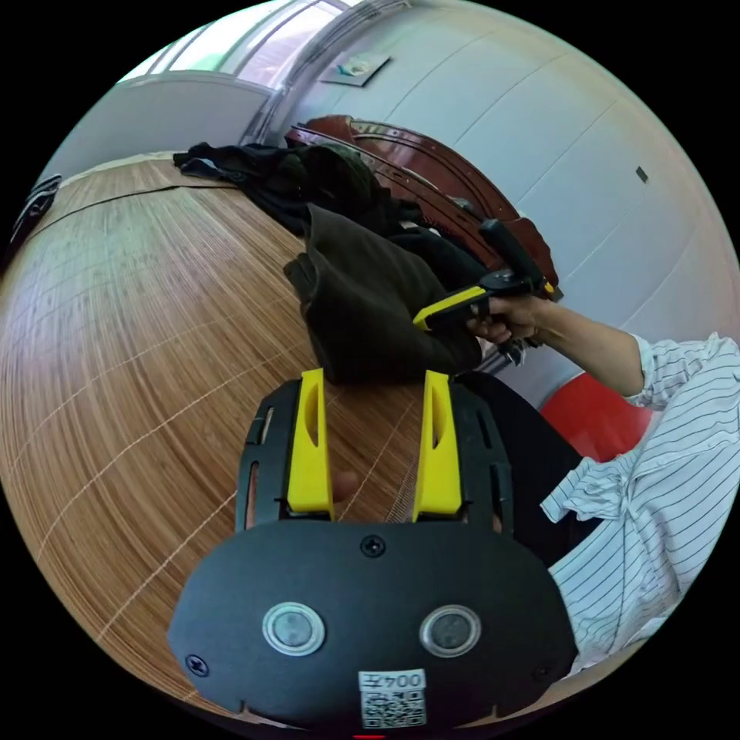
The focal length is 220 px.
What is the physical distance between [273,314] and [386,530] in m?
0.309

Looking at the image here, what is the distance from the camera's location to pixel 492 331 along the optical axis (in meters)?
0.320

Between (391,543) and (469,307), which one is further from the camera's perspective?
(469,307)

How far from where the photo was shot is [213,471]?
14.2 centimetres

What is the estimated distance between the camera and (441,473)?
0.233 feet

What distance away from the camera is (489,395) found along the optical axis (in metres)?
0.463

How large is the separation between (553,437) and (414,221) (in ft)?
3.565

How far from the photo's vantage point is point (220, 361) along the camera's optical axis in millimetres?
204

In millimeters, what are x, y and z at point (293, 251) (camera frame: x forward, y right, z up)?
(420, -178, 280)

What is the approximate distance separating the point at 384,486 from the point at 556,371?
82.81 inches

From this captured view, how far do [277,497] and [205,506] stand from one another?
131mm

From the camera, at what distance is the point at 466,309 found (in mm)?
306

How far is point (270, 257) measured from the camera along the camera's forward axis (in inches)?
14.32

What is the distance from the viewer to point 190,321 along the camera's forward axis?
7.91 inches

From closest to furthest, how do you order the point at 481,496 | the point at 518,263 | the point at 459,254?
the point at 481,496
the point at 518,263
the point at 459,254

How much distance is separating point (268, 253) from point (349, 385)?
326mm

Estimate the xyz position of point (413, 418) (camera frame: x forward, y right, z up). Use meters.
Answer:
(0.317, 0.061, -0.062)

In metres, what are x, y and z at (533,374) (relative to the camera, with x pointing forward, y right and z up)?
(1.642, 1.437, 0.027)

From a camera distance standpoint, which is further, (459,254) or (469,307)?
(459,254)

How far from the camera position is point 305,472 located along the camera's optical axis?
0.232ft

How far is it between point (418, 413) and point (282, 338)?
22.8 centimetres

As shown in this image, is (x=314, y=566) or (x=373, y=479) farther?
(x=373, y=479)

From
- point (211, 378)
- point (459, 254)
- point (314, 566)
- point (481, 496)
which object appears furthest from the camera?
point (459, 254)
